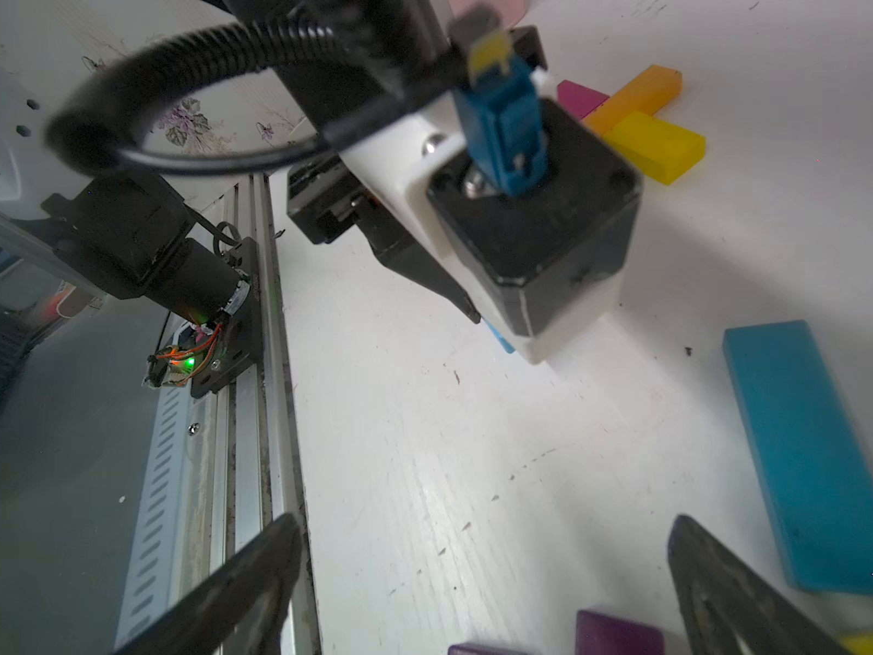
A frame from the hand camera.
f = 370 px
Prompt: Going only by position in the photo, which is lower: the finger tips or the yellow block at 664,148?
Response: The finger tips are lower in the photo.

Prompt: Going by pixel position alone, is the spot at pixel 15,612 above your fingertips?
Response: No.

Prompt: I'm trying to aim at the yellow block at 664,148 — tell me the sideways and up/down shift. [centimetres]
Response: The offset is 11.8 centimeters right and 7.7 centimeters up.

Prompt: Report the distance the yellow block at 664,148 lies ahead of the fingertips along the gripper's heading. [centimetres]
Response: Roughly 19.4 centimeters ahead of the tips.

